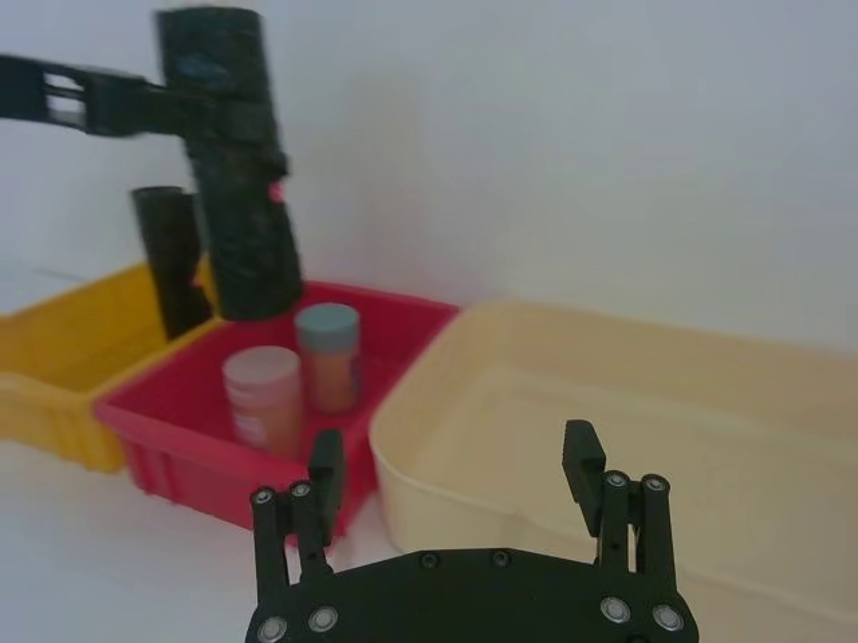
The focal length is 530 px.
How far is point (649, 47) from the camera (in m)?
0.37
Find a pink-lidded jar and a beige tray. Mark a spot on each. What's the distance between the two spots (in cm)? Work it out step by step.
Pink-lidded jar: at (263, 374), depth ≈ 35.1 cm
Beige tray: at (746, 422), depth ≈ 43.7 cm
Gap in the image plane ≈ 37.7 cm
Depth gap = 43.7 - 35.1 = 8.6 cm
Distance = sqrt(gap in the image plane^2 + depth gap^2) = sqrt(37.7^2 + 8.6^2) = 38.7 cm
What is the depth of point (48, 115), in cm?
22.4
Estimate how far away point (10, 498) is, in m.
0.36
